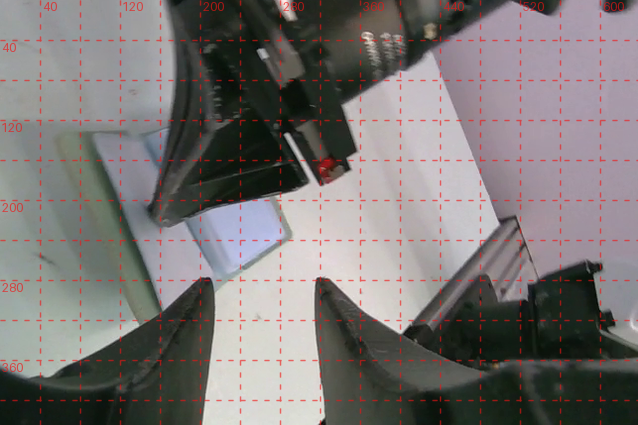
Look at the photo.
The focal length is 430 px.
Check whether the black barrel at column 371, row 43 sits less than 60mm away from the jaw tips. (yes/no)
no
